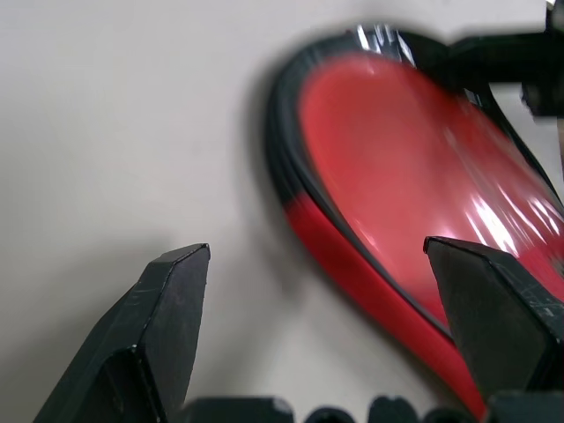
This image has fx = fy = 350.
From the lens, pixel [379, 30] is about 22.2 cm away.
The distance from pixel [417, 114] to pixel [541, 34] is 7.8 cm.
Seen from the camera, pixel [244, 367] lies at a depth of 11.6 cm.
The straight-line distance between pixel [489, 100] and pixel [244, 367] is 23.3 cm.
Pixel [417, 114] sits 20.8 cm from the camera.
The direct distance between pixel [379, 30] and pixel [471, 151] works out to 9.6 cm.
